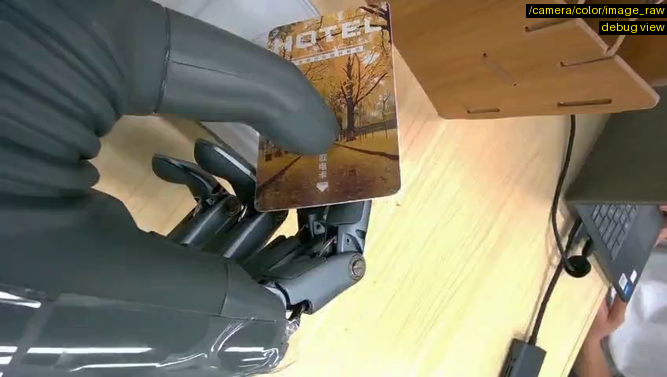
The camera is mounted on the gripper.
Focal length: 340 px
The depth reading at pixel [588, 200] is 37 cm.
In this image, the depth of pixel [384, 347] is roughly 29 cm.
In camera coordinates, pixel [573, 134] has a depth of 38 cm.
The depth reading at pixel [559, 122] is 37 cm.
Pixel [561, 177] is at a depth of 39 cm.
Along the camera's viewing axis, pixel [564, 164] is 39 cm out.
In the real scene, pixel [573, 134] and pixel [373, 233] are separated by 28 cm, point to point.
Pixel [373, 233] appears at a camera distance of 27 cm.
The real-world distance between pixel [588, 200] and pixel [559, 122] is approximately 9 cm.
